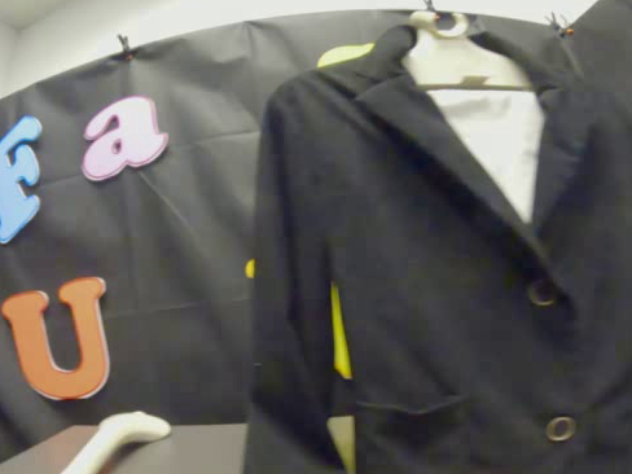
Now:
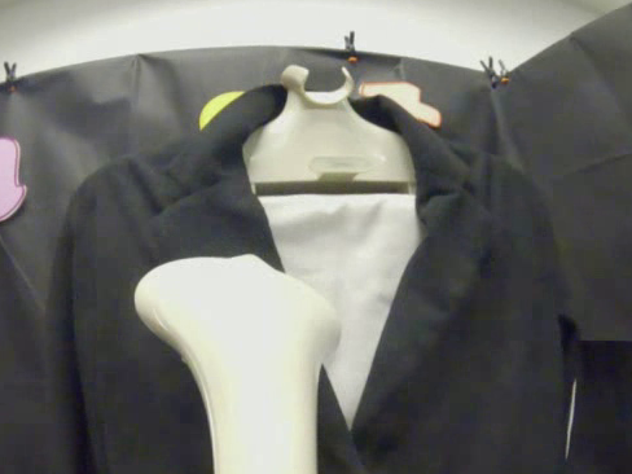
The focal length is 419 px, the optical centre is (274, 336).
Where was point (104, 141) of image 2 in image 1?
[233, 92]
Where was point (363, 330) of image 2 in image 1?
[521, 173]
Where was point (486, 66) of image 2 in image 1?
[551, 20]
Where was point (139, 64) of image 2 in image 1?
[249, 28]
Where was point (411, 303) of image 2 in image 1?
[550, 152]
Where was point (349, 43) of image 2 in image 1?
[428, 4]
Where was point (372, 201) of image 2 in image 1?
[503, 94]
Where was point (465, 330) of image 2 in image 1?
[591, 179]
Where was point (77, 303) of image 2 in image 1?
[299, 163]
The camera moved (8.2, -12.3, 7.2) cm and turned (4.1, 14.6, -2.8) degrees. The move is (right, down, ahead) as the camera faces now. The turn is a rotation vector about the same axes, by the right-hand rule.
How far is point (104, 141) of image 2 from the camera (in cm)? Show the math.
In image 1: (233, 92)
Lens distortion: too large to triangulate
Estimated depth ≈ 68.5 cm
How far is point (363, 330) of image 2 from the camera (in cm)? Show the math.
In image 1: (521, 173)
Lens distortion: too large to triangulate
Estimated depth ≈ 27.7 cm
